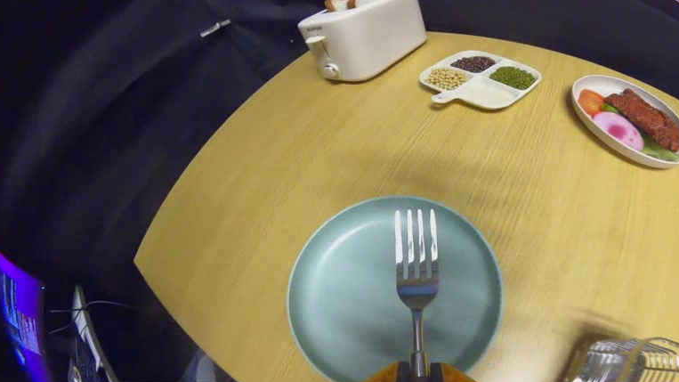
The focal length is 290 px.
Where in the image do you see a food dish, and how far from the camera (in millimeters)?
(631, 118), 235 millimeters

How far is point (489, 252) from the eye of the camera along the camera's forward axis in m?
0.218

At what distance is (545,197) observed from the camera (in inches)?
9.72

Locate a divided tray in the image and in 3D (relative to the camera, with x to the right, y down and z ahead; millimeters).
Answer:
(480, 78), at (192, -209, 380)

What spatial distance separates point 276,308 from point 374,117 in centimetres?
32.2

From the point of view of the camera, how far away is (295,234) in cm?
34.4

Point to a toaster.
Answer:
(362, 33)

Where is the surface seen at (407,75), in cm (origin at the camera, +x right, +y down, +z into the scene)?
(10.1, -24.1, 47.6)

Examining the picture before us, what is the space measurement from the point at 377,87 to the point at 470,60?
0.169 metres

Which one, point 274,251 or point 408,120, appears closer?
point 274,251

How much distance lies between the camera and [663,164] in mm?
184

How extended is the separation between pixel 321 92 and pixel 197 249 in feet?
1.231

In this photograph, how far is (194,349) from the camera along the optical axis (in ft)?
2.951

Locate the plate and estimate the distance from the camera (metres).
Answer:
(344, 295), 0.266 metres

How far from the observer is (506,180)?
277 millimetres

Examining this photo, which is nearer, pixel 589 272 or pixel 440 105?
pixel 589 272

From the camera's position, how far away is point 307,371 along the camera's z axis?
0.791 feet

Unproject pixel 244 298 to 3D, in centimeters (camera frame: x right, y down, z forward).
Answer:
(-12.4, 13.9, 32.3)

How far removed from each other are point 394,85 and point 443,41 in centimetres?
22.5

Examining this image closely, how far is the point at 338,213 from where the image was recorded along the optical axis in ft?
0.952

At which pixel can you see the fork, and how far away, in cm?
(417, 264), 15.6 cm

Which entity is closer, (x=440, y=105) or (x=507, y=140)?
(x=507, y=140)
